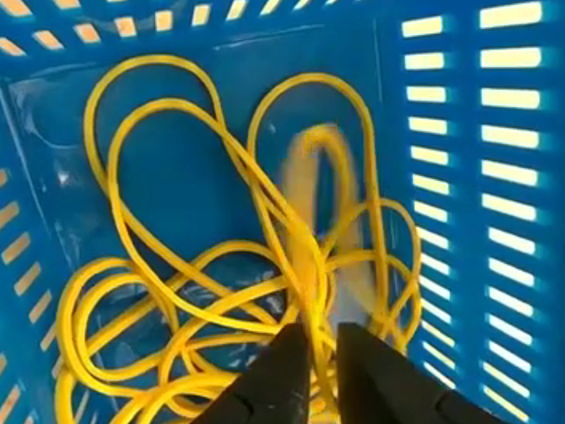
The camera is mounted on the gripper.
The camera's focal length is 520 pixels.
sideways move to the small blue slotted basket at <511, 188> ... 1.4 in to the right
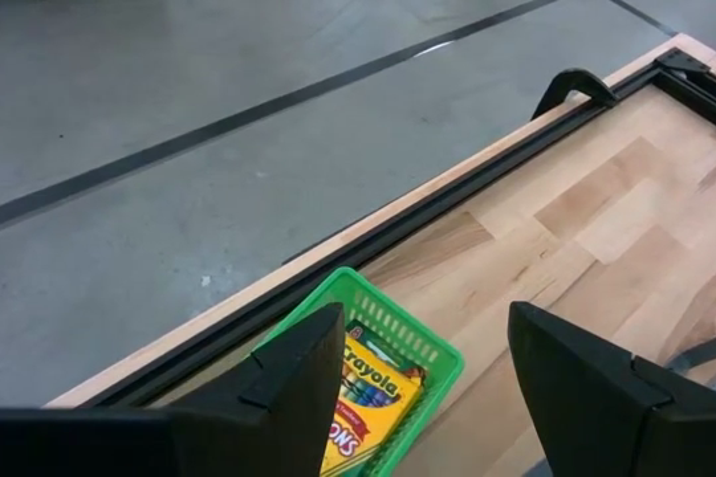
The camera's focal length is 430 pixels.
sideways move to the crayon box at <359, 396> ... 1.2 in to the left
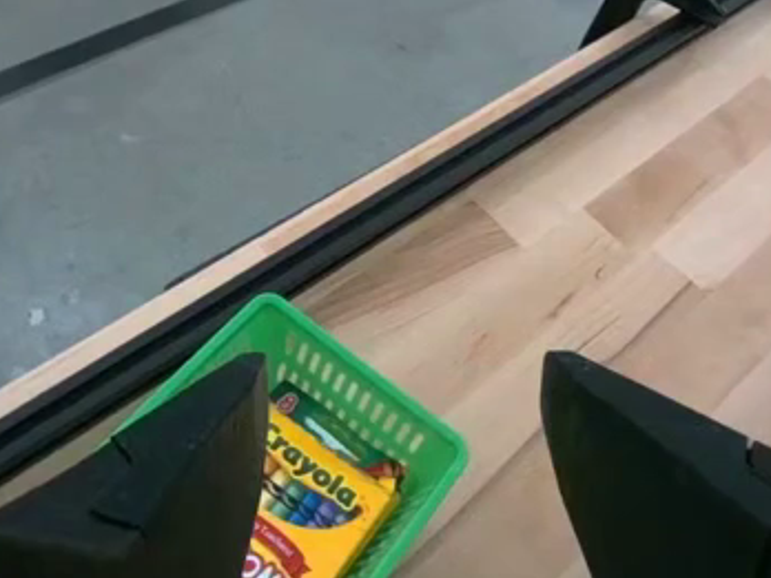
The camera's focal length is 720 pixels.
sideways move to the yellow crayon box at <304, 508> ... 1.1 in to the left
